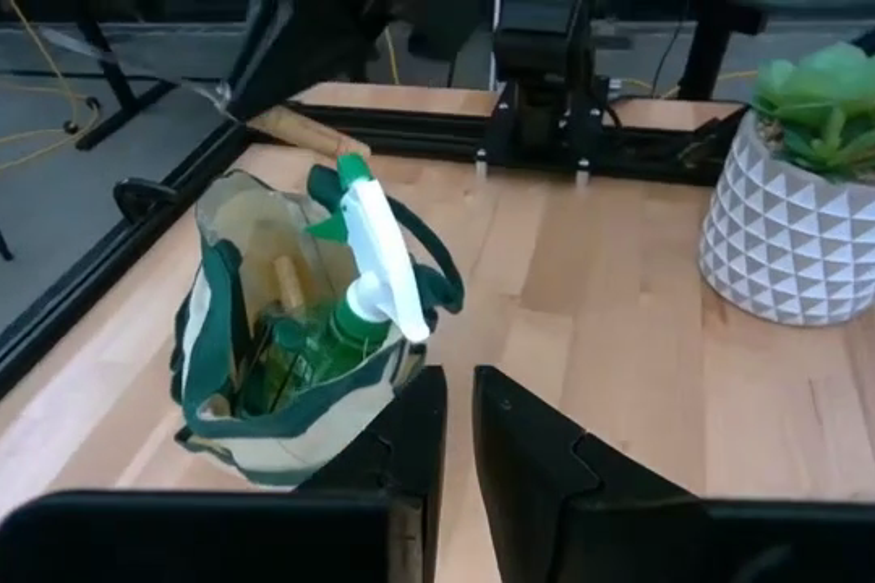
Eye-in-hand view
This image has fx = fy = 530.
Suppose a hand presses on the camera-view left side of the wooden tool handle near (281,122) and shoves it sideways; will the wooden tool handle go away from the gripper or toward the gripper?
(1) away from the gripper (2) toward the gripper
2
Suppose the wooden tool handle gets bumped rightward in the photo. Does that move it toward the centre?
(1) no (2) yes
2
Where, left or right, would the white plant pot near (810,242) be in a top-bottom flipped copy of the picture?
(1) right (2) left
1
